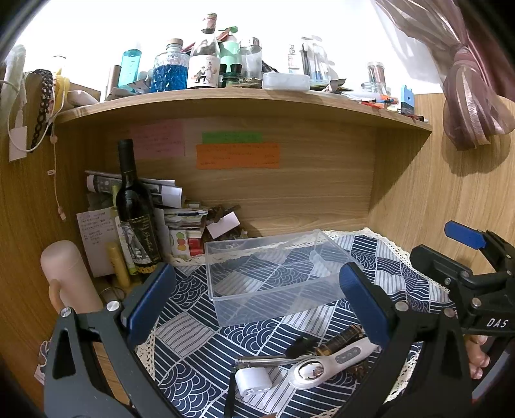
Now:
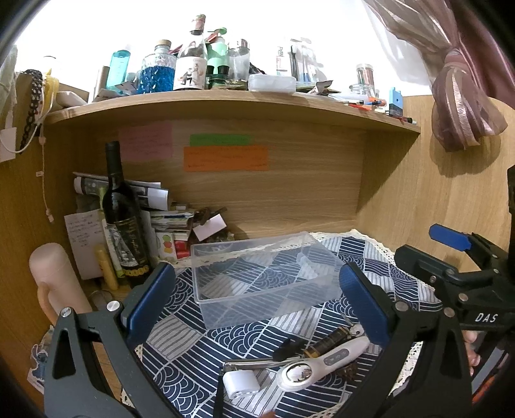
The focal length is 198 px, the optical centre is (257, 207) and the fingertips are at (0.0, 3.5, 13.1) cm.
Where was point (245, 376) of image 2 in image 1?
[257, 374]
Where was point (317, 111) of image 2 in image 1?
[330, 109]
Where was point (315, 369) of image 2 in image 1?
[326, 367]
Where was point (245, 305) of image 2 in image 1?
[257, 303]
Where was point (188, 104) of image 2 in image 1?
[202, 103]
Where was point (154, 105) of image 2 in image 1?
[167, 103]
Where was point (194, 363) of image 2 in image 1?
[206, 360]
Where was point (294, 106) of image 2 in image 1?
[307, 104]
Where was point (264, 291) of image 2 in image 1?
[277, 289]
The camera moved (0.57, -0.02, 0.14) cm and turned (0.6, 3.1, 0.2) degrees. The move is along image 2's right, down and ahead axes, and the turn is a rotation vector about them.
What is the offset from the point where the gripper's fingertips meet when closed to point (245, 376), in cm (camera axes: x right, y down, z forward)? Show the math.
Match in image 1: (257, 374)
Lens distortion: too large to triangulate
Depth by eye ~ 16.1 cm
Right of the camera ~ -1.4 cm
Down from the camera ~ 19.2 cm
From the fingertips = (right, down, depth) - fingertips = (-1.4, 19.2, 16.1) - (0.0, 3.5, 13.1) = (-1.4, 15.7, 3.0) cm
Would closing now pinch that exact spot? no
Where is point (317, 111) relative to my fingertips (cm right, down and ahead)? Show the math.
Match in image 1: (330, 109)
Lens distortion: too large to triangulate
Depth by eye ~ 28.4 cm
Right of the camera ~ 9.8 cm
Down from the camera ~ -15.7 cm
From the fingertips = (right, down, depth) - fingertips = (9.8, -15.7, 28.4) - (0.0, 3.5, 13.1) = (9.8, -19.2, 15.3) cm
Would closing now pinch that exact spot? no
